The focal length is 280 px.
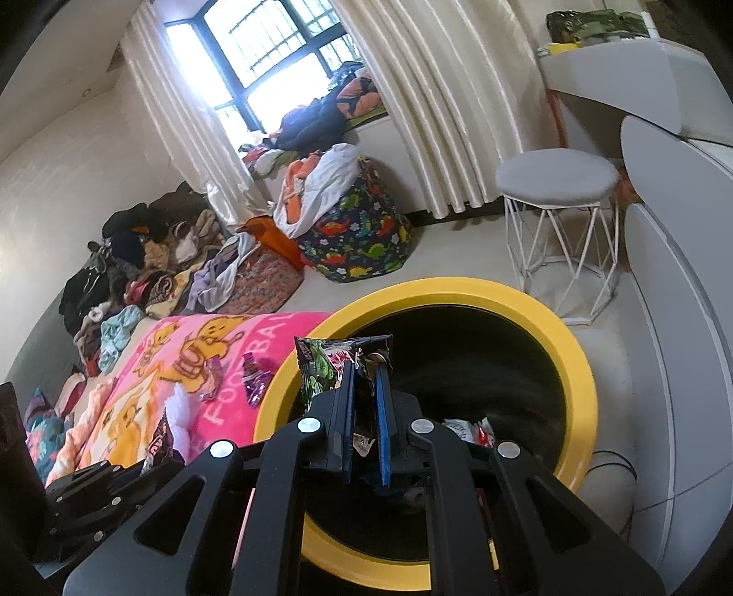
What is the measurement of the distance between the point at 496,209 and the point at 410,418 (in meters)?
1.392

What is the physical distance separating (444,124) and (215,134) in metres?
1.354

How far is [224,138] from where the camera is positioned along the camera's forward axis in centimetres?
138.9

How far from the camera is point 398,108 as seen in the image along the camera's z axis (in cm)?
92.9

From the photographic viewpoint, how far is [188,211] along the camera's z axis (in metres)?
1.583

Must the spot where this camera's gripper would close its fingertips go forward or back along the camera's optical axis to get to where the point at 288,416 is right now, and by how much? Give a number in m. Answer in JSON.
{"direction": "forward", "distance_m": 0.108}

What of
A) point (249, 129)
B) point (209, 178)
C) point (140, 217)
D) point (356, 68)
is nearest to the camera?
point (356, 68)

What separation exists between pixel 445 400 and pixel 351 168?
99.6cm

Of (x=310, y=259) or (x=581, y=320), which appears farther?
(x=310, y=259)

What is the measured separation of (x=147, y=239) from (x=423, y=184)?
5.380ft

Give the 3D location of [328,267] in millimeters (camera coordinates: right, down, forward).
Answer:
(-178, -159, 1342)

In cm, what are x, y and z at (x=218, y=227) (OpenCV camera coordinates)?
(-102.6, -51.5, 173.6)

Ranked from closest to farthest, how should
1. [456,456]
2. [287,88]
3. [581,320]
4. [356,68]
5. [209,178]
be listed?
[456,456], [581,320], [356,68], [209,178], [287,88]

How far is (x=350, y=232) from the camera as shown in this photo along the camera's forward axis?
1.151m

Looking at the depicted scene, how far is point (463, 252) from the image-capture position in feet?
3.895

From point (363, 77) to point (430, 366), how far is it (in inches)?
53.79

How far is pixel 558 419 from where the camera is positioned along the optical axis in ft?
0.516

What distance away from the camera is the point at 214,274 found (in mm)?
1333

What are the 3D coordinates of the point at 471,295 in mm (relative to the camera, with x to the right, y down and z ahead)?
(99, -4, 249)

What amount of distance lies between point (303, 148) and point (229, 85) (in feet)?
4.956

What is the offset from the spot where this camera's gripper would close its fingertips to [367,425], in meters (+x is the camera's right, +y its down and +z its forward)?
(0.000, 0.016, -0.018)

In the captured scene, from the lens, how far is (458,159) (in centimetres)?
102.8

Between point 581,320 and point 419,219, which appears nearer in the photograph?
point 581,320

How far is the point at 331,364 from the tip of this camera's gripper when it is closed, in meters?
0.020

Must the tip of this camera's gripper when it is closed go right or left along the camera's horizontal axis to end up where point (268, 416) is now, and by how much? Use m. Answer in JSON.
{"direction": "left", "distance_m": 0.086}

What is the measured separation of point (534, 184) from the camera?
0.519m

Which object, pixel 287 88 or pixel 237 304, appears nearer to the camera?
pixel 237 304
